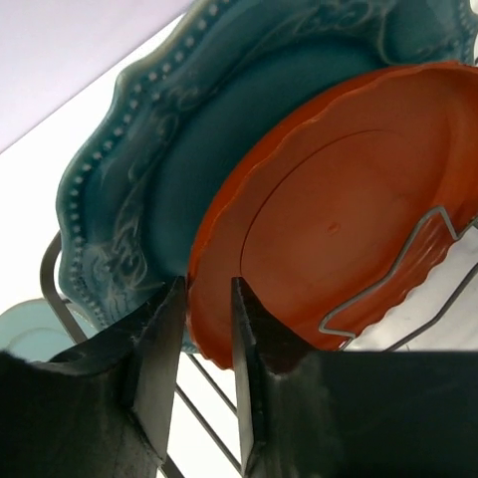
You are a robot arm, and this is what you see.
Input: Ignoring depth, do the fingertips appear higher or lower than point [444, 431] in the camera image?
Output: The fingertips are higher in the camera image.
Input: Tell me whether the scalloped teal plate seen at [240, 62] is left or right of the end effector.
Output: The scalloped teal plate seen at [240, 62]? right.
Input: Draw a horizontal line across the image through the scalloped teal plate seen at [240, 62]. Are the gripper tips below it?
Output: Yep.
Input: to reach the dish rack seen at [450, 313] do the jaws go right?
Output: Yep
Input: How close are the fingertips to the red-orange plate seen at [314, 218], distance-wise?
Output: Around 6 cm to the red-orange plate seen at [314, 218].
